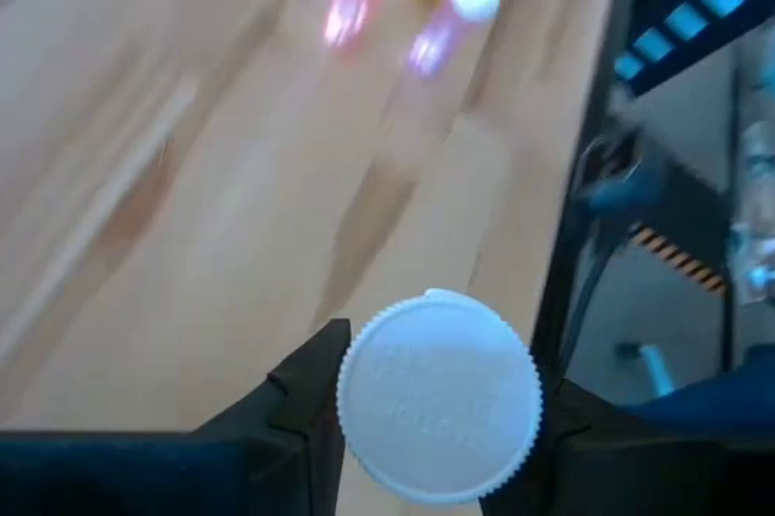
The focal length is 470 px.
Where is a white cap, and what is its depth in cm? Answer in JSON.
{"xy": [439, 407], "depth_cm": 6.2}
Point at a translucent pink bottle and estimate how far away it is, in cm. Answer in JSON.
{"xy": [434, 52], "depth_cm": 30.5}
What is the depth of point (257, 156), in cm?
24.0
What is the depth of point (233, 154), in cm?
23.5
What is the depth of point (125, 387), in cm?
19.4
